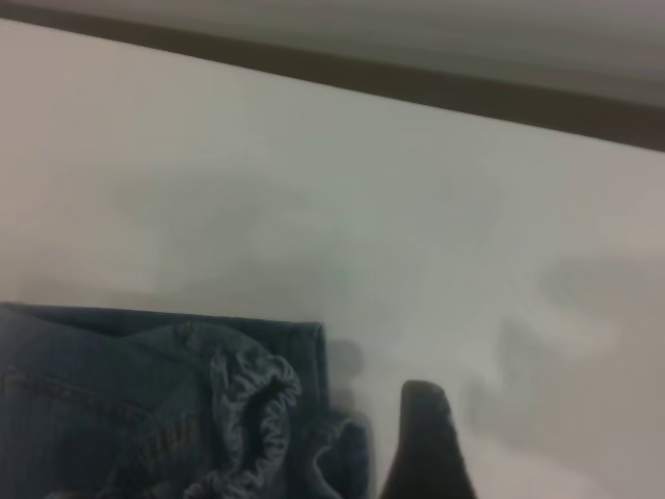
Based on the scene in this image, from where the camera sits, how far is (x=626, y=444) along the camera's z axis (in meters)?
0.316

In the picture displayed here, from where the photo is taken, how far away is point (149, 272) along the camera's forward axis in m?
0.391

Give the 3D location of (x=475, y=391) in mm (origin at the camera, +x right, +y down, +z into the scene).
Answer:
(79, 72, 337)

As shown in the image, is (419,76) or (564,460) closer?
(564,460)

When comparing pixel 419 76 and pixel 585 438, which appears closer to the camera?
pixel 585 438

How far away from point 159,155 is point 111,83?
62mm

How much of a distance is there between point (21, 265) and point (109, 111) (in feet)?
0.378

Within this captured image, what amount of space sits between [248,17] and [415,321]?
9.02 inches

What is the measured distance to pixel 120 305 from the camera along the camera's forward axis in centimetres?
39.4

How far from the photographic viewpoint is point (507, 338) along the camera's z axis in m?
0.337

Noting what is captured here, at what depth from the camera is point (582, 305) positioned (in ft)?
1.088

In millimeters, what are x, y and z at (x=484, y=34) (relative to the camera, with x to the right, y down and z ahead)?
(96, -135, 389)

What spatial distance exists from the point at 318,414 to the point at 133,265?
149 mm

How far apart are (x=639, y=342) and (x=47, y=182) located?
36.6 cm

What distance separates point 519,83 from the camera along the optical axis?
0.431m

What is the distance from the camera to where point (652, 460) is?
1.025 feet

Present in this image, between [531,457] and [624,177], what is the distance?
155mm

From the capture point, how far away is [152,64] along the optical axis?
0.412 m

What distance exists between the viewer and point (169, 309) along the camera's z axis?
1.260ft

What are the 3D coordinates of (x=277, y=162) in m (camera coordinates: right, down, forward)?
(-0.029, -0.056, 0.382)
